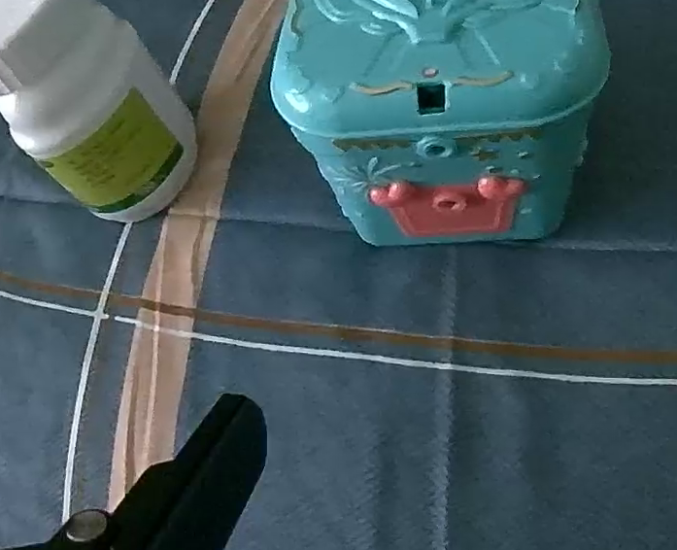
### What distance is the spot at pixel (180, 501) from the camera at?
~0.084 meters

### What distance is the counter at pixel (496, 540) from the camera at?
~0.158 meters

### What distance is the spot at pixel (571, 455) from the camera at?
~0.162 meters

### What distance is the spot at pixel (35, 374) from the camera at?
~0.220 meters

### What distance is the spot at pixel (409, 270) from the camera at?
~0.198 meters

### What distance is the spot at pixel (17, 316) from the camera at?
~0.233 meters

